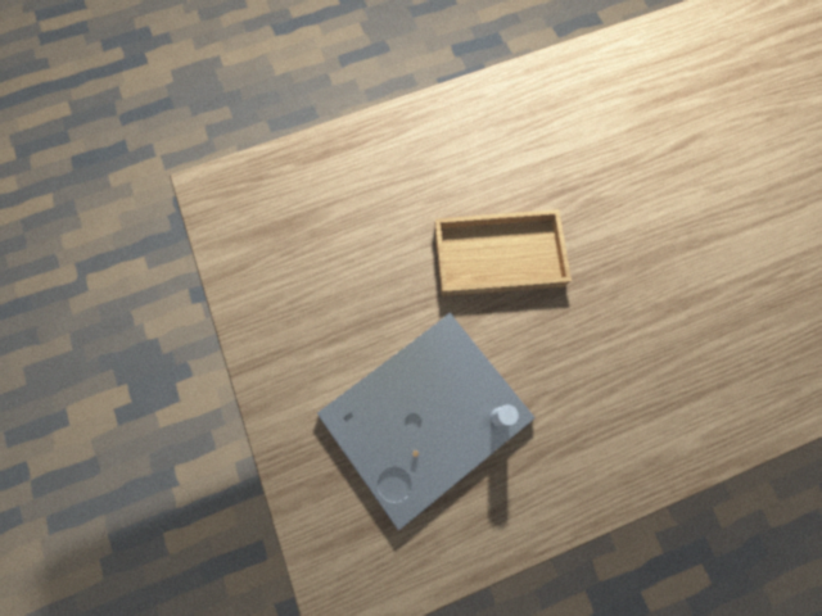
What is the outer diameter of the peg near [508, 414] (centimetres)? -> 1.9cm
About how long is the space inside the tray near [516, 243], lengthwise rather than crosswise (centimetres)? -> 13.2cm
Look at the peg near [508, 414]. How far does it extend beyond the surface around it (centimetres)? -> 4.6cm
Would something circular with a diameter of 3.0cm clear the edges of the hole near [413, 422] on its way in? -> no
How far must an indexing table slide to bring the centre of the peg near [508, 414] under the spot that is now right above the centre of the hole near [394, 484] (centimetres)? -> 12.6cm
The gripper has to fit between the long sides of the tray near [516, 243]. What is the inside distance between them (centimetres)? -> 7.7cm
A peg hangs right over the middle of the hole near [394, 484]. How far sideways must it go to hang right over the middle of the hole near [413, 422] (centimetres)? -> 6.3cm
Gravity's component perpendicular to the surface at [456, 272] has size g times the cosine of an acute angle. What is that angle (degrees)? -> 0°
